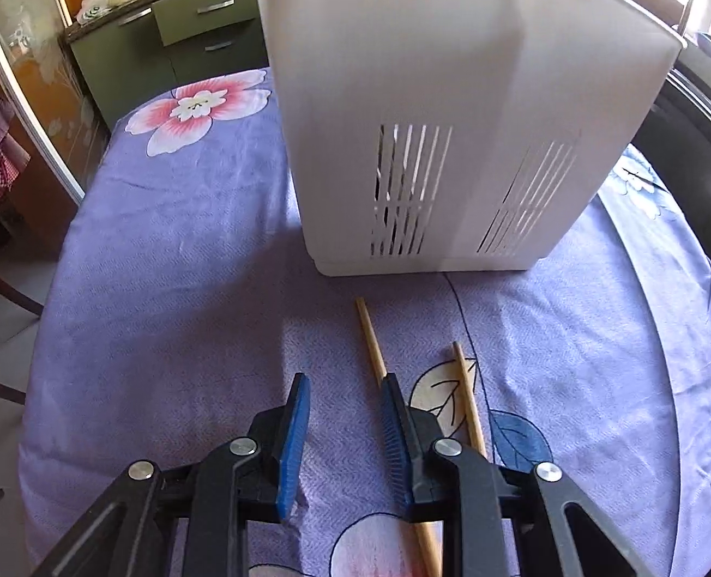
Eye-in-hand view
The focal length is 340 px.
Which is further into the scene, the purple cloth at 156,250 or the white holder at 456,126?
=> purple cloth
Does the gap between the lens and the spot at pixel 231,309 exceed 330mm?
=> no
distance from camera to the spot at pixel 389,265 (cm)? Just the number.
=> 16.8
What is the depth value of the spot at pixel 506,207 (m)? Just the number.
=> 0.129
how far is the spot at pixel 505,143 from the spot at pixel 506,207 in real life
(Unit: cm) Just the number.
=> 3.7
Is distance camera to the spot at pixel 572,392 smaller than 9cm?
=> no
